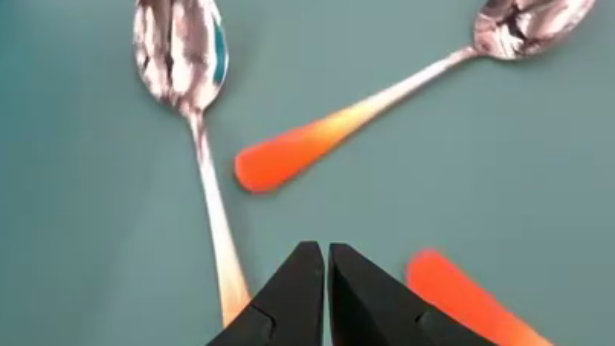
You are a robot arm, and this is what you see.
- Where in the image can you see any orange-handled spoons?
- (188, 66)
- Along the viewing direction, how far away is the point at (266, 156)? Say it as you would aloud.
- Eighteen centimetres.
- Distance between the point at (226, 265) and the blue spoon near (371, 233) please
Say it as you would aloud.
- No blue spoon in view.
